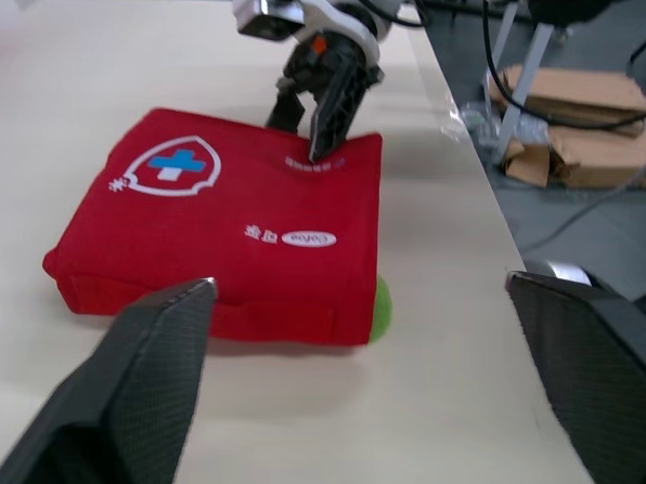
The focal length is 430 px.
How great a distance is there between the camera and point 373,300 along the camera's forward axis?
8.17 inches

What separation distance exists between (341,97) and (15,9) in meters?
0.56

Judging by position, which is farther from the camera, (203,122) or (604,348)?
(203,122)

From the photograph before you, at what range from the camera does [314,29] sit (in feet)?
0.99

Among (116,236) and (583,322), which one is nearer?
(583,322)

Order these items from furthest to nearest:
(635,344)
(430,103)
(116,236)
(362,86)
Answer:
(430,103)
(362,86)
(116,236)
(635,344)

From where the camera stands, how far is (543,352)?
8.7 cm

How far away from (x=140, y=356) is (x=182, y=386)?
0.055ft

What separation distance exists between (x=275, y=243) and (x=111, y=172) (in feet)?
0.36

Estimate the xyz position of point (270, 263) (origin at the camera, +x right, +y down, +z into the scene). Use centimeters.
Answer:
(-2.6, 1.1, 20.9)

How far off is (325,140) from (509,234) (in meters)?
0.15

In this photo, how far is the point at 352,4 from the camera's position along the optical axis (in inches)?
12.07

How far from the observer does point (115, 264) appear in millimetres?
209

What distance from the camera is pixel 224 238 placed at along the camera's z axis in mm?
215

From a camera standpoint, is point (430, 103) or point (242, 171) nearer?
point (242, 171)

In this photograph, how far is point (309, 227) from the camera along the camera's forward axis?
0.748 ft

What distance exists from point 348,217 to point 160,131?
0.14 metres

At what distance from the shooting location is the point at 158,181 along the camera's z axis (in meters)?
0.24

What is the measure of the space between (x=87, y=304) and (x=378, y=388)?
162 mm

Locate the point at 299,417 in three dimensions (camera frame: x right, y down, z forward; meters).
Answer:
(-0.011, 0.087, 0.208)

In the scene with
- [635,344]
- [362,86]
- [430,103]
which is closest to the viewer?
[635,344]

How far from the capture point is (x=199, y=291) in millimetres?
92

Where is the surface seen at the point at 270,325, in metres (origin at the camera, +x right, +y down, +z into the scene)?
(-0.027, 0.043, 0.216)
